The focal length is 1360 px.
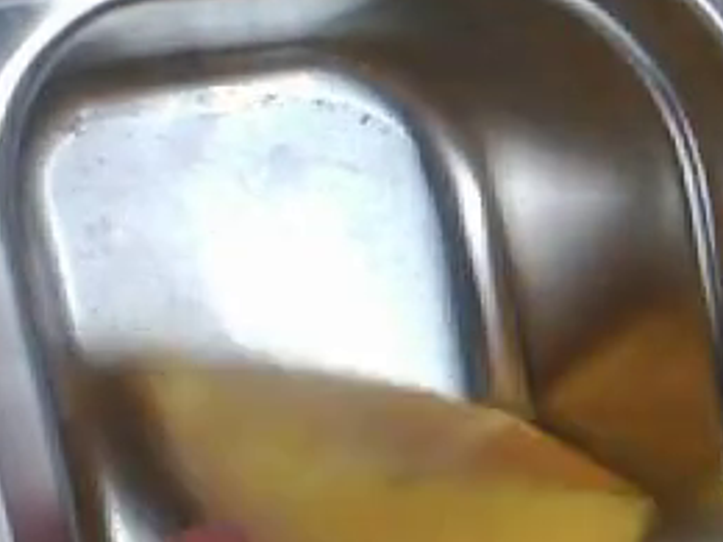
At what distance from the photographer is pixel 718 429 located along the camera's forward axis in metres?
0.186

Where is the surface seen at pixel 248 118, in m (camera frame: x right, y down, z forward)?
(-0.016, -0.022, 0.200)

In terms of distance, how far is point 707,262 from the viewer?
18.2 centimetres

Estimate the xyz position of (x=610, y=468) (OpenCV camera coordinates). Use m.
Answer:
(0.037, 0.030, 0.203)

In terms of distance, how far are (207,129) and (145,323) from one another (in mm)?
28

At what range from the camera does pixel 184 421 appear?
0.634 ft

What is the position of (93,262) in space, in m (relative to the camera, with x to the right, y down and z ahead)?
(-0.036, -0.001, 0.192)

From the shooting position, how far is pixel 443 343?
0.695 ft

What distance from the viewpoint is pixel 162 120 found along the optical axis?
19.5cm

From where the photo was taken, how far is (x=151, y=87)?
0.192 m

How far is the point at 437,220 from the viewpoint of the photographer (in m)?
0.211

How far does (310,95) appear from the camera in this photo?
7.98 inches

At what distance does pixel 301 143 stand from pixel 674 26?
0.060m

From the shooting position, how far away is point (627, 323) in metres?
0.197
